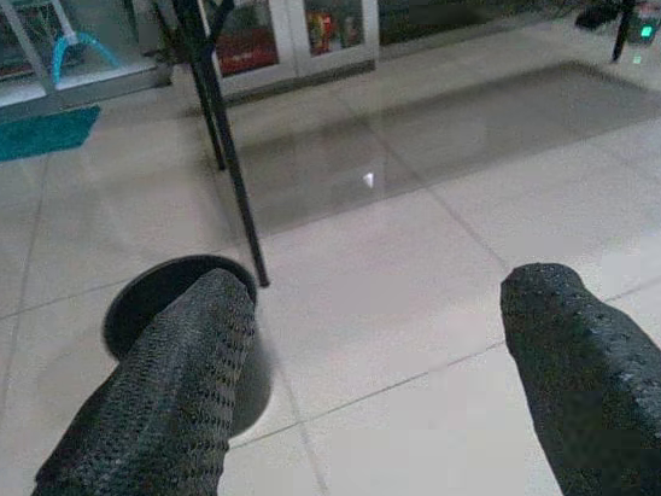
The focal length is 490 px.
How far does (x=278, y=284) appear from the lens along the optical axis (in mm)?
1150

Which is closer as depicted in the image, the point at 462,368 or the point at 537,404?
the point at 537,404

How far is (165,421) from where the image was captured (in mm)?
61

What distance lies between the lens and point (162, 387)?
0.209 ft

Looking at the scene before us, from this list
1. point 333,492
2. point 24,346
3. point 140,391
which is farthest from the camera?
point 24,346

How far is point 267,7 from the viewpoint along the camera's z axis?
1729mm

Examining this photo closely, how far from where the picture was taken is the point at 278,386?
950mm

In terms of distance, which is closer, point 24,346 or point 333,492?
point 333,492

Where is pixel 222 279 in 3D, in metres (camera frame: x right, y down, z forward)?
(-0.021, 0.006, 0.099)

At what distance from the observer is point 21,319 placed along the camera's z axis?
3.763 ft

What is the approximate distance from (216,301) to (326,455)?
826 mm

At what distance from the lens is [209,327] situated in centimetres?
7.7

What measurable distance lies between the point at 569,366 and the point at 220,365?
0.172 ft

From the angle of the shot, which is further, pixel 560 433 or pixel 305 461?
pixel 305 461

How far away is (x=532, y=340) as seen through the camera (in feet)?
0.282

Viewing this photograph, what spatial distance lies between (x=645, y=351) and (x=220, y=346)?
0.063 metres

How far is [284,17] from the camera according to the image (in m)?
1.754

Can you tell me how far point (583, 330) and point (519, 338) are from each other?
18mm

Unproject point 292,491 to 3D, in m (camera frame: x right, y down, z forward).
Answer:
(-0.062, 0.398, 0.799)

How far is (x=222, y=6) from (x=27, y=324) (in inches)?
32.37

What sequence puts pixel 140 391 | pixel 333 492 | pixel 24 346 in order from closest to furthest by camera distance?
pixel 140 391
pixel 333 492
pixel 24 346

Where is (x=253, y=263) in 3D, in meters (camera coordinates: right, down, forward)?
(-0.171, 0.036, 1.106)
